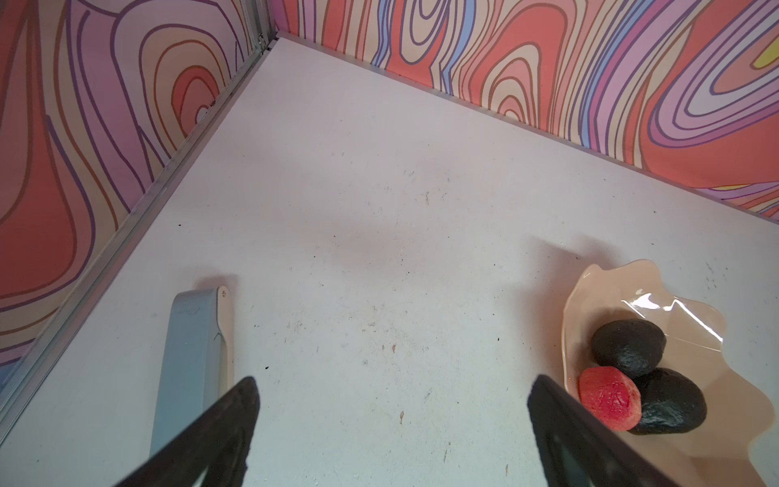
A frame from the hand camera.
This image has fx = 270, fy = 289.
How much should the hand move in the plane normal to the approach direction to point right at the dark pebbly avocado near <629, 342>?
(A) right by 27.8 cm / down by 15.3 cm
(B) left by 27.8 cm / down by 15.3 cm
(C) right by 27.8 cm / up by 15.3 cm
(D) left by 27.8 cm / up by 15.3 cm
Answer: (A) right by 27.8 cm / down by 15.3 cm
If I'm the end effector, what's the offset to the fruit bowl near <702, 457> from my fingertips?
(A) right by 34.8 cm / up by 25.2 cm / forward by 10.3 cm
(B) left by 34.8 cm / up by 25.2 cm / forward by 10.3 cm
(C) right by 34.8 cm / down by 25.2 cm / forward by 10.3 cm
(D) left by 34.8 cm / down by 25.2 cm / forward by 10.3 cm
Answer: (C) right by 34.8 cm / down by 25.2 cm / forward by 10.3 cm
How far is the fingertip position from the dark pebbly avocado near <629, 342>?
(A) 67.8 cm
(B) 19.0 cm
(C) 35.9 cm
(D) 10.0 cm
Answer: (C) 35.9 cm
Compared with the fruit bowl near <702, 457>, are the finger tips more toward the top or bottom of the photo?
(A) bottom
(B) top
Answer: (B) top
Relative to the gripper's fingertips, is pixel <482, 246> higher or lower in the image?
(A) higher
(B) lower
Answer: (A) higher
